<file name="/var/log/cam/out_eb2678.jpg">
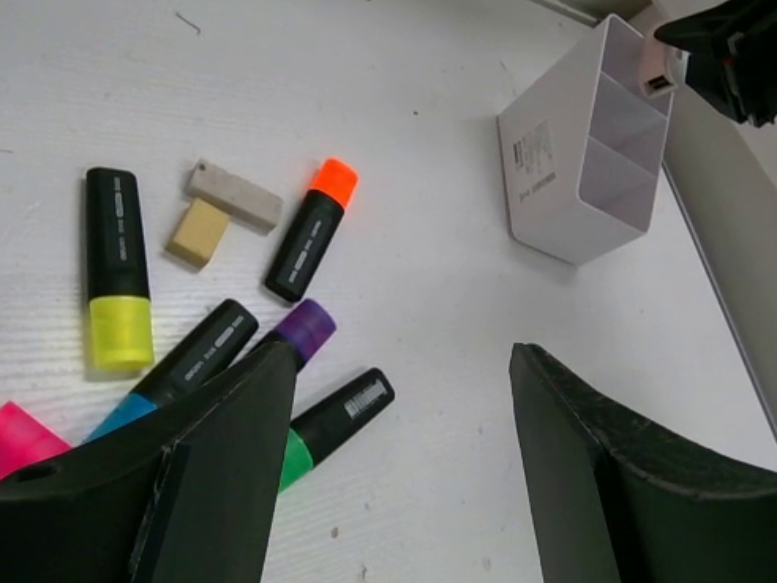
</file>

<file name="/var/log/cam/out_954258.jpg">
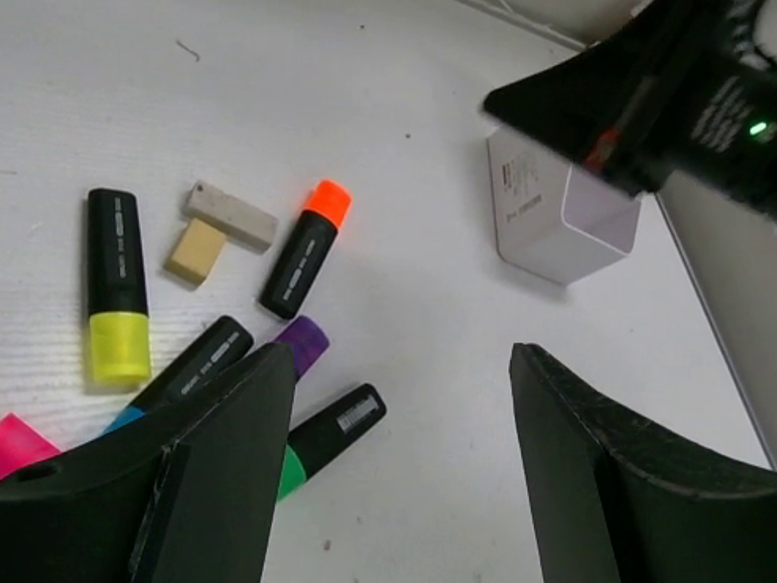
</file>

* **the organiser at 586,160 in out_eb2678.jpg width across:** 14.3 centimetres
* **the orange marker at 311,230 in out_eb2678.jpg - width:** 2.7 centimetres
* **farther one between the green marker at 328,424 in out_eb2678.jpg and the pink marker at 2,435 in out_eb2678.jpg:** The green marker
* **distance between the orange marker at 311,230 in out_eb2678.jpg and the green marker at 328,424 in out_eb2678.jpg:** 11.7 centimetres
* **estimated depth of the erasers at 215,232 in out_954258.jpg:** 35.7 centimetres
